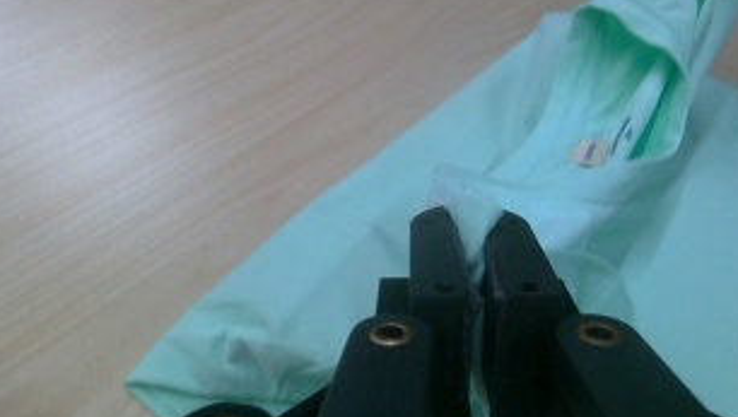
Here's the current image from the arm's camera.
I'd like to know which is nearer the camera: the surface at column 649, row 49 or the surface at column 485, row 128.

The surface at column 649, row 49

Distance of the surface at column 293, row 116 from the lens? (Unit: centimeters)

27.5 centimeters

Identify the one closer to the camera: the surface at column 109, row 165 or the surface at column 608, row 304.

The surface at column 608, row 304

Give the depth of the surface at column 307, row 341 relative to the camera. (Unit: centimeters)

18.8 centimeters

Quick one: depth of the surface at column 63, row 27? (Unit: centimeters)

33.1 centimeters

